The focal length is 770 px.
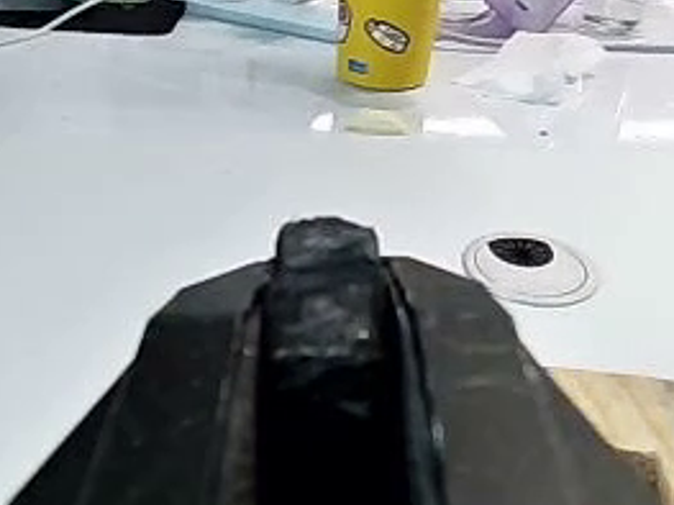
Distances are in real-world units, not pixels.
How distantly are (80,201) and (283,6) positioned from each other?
289 mm

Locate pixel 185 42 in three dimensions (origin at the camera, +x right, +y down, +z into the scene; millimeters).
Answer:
(-105, -145, 529)

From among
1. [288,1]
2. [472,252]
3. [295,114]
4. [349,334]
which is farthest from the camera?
[288,1]

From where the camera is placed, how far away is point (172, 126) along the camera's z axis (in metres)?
0.41

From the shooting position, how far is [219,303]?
0.08 metres

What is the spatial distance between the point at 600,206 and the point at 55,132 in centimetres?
27.5

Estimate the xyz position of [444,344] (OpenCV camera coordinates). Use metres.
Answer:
(0.010, 0.009, 0.073)

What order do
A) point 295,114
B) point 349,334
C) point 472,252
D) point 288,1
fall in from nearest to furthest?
point 349,334, point 472,252, point 295,114, point 288,1

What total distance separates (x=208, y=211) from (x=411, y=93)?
0.605 ft

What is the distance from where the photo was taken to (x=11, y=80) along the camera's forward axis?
1.491 ft

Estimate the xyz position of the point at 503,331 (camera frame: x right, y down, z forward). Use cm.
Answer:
(1.6, 0.8, 7.6)

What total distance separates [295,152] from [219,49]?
16.5 cm

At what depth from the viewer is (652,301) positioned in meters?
0.30

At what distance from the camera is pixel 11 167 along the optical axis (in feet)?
1.19

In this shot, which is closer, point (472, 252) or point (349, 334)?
point (349, 334)

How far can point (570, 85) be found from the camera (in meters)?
0.49

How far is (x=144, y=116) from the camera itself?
422 mm

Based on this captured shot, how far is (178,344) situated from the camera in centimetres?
7.5

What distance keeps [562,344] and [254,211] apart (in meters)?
0.14

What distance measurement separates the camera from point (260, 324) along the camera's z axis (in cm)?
7.9

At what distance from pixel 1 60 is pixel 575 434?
1.617ft

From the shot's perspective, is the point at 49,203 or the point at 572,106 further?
the point at 572,106
